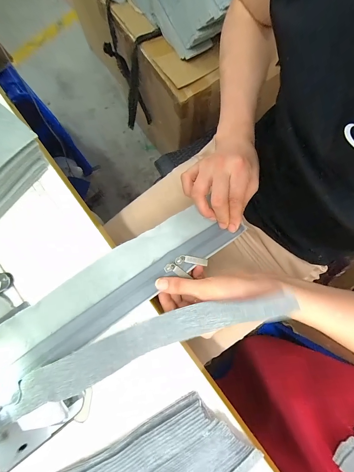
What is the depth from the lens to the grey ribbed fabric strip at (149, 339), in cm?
24.3
